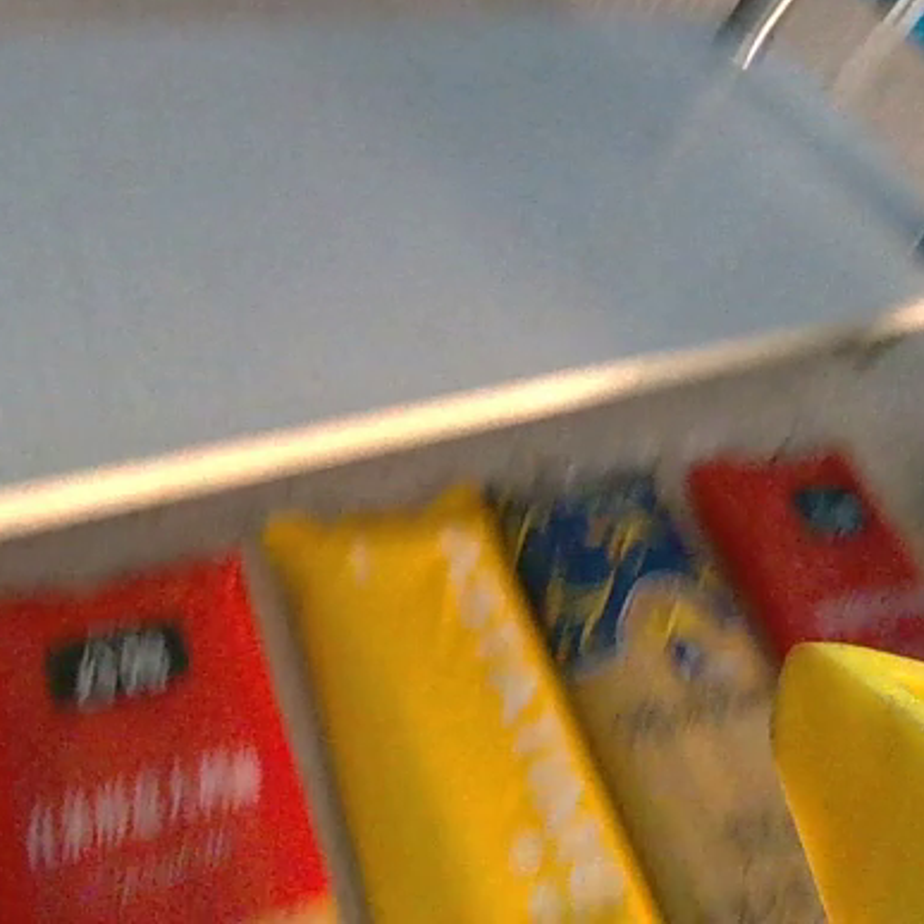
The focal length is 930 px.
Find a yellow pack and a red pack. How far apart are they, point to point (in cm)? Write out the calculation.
Yellow pack: pixel (478, 810), depth ≈ 25.9 cm
Red pack: pixel (139, 781), depth ≈ 24.5 cm
Offset across the image ≈ 9.3 cm
Depth offset = 25.9 - 24.5 = 1.4 cm
Total distance = sqrt(offset across the image^2 + depth offset^2) = sqrt(9.3^2 + 1.4^2) = 9.4 cm
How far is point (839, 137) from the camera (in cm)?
45.2
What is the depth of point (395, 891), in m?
0.249
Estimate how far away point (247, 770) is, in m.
0.252
